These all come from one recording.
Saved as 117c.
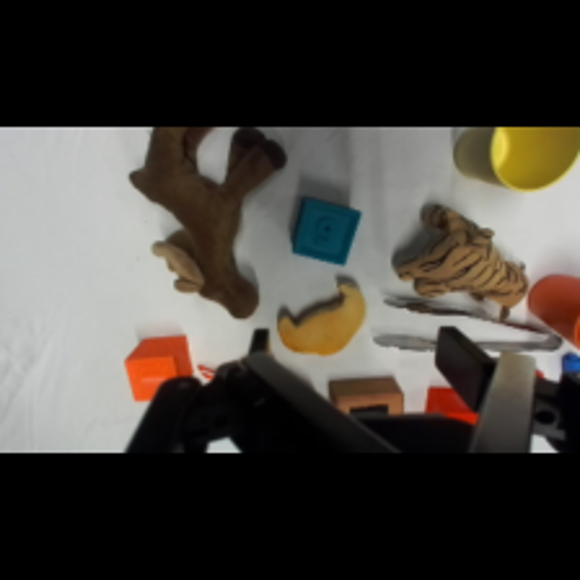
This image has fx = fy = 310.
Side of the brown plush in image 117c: right.
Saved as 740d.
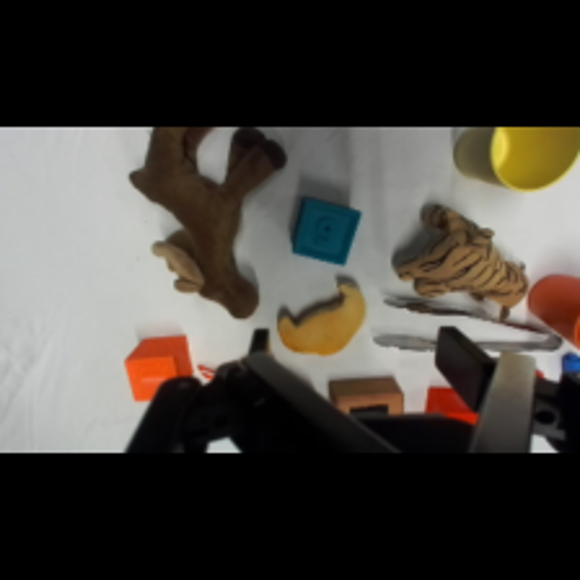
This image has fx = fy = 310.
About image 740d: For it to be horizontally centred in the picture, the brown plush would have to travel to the left.
